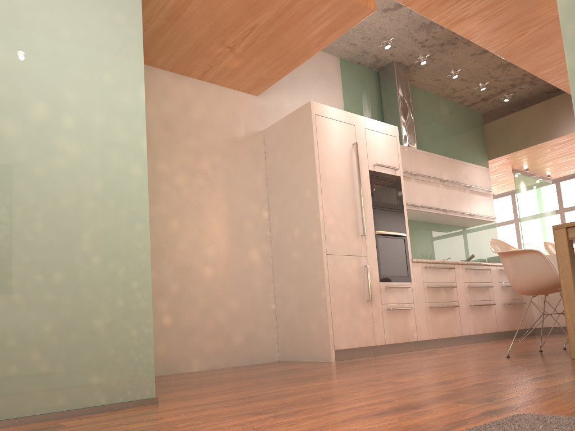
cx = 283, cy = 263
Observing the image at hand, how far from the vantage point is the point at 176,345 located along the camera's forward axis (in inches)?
159

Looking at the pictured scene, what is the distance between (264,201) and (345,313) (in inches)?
54.2

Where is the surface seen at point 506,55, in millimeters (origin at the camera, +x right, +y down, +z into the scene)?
(2178, -2036, 4840)

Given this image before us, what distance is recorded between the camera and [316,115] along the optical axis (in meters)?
4.40

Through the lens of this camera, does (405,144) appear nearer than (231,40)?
No

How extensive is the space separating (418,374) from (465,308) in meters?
2.91

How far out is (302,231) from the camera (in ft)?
14.5

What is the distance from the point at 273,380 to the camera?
9.65 feet

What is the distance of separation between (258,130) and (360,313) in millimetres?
2055

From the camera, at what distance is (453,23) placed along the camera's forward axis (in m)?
4.25

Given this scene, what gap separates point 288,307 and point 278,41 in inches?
89.6

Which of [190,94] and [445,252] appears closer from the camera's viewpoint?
[190,94]

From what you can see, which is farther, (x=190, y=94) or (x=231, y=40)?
(x=190, y=94)

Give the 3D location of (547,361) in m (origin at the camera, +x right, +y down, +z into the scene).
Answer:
(1.56, 0.58, 2.94)

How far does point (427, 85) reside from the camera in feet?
21.8

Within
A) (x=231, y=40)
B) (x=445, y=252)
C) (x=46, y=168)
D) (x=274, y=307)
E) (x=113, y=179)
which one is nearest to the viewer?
(x=46, y=168)

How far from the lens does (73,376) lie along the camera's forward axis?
206 cm

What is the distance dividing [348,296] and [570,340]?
1.78 m

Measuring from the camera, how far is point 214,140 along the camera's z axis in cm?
456

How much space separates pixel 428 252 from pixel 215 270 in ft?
10.2

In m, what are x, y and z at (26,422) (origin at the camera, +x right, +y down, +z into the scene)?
(-1.00, 0.62, 1.92)

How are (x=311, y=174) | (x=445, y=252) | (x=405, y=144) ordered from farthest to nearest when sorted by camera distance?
(x=445, y=252) > (x=405, y=144) > (x=311, y=174)

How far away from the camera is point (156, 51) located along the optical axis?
406cm
